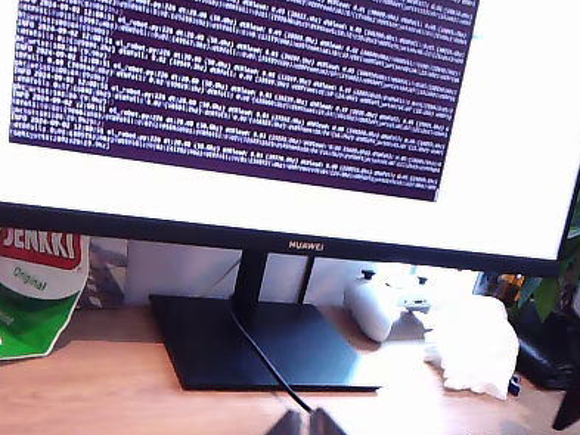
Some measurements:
Question: Is the white tissue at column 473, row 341 less than 20 centimeters wide from edge to edge?
Answer: yes

Question: Tell me which way the white tissue should move sideways to be centred in the frame.
Answer: left

